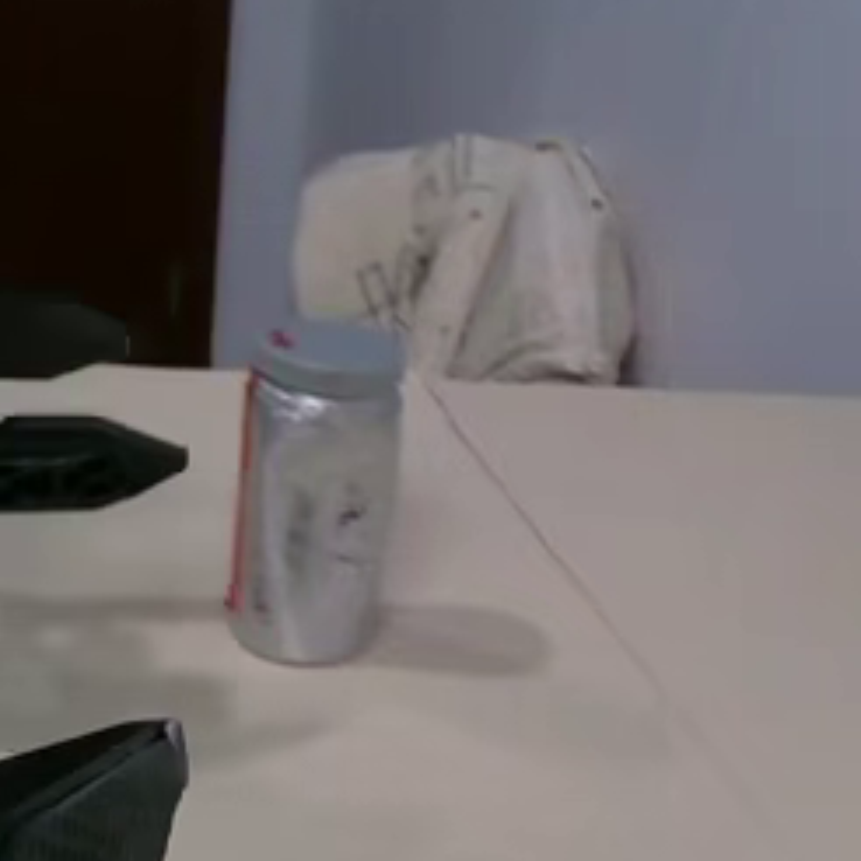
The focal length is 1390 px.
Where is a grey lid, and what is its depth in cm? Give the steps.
Pixel: (351, 362)
Endpoints: (253, 360), (400, 360)
Size in the image = 400 - 253 = 147 px
Physical size ≈ 4.7 cm
Depth = focal length · physical size / size in the image = 1390 · 4.7 / 147 = 44.4 cm
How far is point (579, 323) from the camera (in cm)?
131.7
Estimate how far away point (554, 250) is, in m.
1.338
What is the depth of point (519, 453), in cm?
69.5
